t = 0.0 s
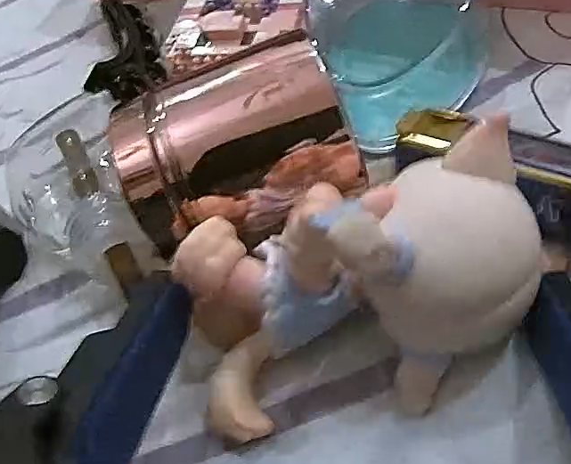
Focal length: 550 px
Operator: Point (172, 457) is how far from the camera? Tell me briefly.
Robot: I'd say 0.116 m.
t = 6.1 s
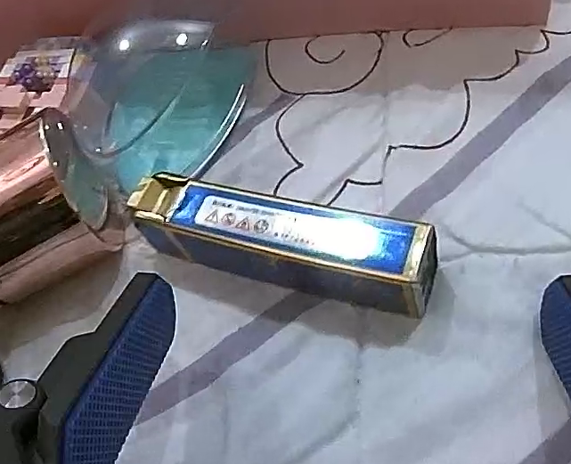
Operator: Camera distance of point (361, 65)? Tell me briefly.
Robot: Around 0.166 m.
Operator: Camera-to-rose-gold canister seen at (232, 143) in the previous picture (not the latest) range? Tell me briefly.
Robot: It's roughly 0.112 m from the lens.
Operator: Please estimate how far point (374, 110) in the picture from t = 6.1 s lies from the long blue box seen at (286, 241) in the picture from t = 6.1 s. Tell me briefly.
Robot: That's roughly 0.055 m.
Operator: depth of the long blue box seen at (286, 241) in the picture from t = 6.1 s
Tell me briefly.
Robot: About 0.124 m.
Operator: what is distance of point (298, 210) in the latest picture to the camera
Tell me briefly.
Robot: Estimated at 0.128 m.
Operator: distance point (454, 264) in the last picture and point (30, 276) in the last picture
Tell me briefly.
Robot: My estimate is 0.109 m.
